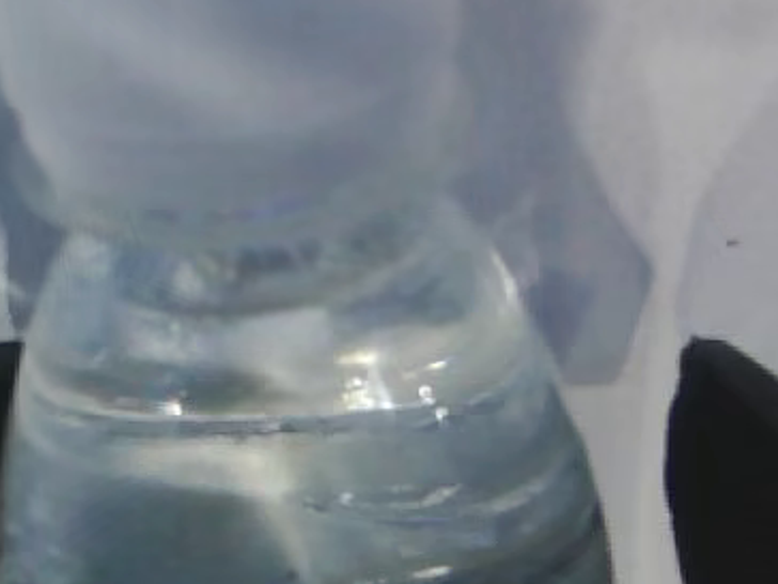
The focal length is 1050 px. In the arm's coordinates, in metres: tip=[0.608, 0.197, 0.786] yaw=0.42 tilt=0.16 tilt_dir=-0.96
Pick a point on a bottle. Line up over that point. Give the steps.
Bottle: at (298, 465)
Spot straight below the gripper: (354, 417)
Gap right in the image ≈ -0.007 m
Gap up in the image ≈ 0.010 m, after correcting for the viewing angle (in raw pixels, the point is below the landing spot)
Image right, in the arm's axes = (cos(yaw), sin(yaw)) = (cos(0.42), sin(0.42)) = (0.913, 0.408)
Image up, in the arm's axes = (-sin(yaw), cos(yaw)) = (-0.408, 0.913)
Move = gap right * image right + gap up * image up = -0.007 * (0.913, 0.408) + 0.010 * (-0.408, 0.913) = (-0.010, 0.006) m
Goal = tip + move = (0.608, 0.197) + (-0.010, 0.006) = (0.598, 0.203) m
Length of the move = sqrt((-0.010)^2 + 0.006^2) = 0.012 m
Already lined up (within 0.02 m)? 0.012 < 0.02, so yes
